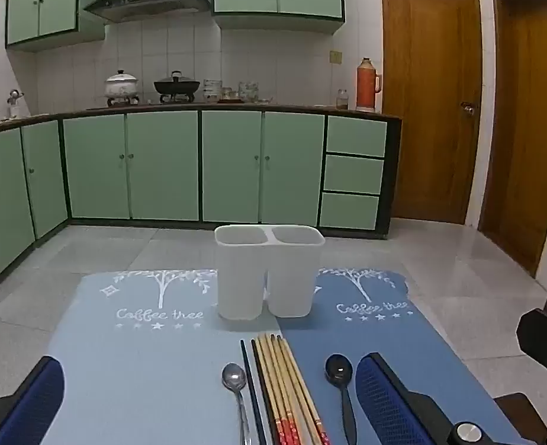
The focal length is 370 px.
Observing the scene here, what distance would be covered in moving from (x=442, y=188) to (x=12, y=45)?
349.9 cm

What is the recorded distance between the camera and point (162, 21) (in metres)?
2.30

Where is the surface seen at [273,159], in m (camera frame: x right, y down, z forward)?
(0.004, -0.374, 2.134)

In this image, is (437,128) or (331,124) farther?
(437,128)

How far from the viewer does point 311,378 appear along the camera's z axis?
413 mm

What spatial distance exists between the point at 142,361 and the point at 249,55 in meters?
2.43

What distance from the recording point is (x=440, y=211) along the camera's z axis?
9.292 ft

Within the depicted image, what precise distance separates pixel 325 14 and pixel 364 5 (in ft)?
2.05

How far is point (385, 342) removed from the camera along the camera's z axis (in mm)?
491

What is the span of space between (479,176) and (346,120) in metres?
1.45

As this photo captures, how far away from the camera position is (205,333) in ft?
1.57

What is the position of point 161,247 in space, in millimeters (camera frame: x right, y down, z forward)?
(-630, 142, 1986)

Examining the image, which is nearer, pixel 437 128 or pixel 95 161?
pixel 95 161

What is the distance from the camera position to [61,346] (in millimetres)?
409

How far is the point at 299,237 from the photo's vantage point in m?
0.56

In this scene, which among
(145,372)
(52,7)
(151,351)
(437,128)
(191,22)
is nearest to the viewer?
(145,372)

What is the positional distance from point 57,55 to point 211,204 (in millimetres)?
1818

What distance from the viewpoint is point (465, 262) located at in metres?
2.10

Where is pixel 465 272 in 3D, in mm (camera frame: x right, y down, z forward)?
(1170, 271, 1955)

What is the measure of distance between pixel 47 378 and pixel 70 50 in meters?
3.06

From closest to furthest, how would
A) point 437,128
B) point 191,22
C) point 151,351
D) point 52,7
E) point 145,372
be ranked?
point 145,372, point 151,351, point 52,7, point 191,22, point 437,128

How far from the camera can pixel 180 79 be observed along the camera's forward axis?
215.1cm

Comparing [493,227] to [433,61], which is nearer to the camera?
[433,61]
